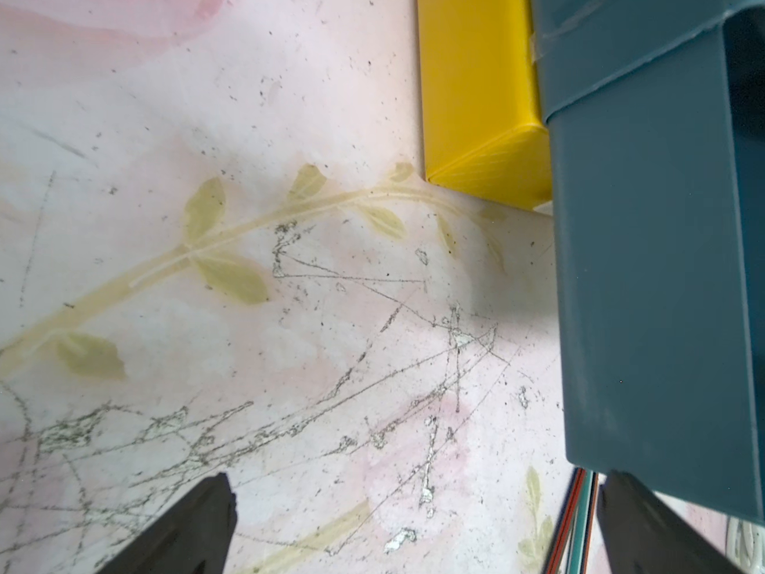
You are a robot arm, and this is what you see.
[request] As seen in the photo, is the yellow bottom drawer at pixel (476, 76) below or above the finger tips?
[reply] above
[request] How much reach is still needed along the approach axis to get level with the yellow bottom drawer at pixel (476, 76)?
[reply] 5.8 inches
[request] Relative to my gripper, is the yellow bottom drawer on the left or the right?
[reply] right
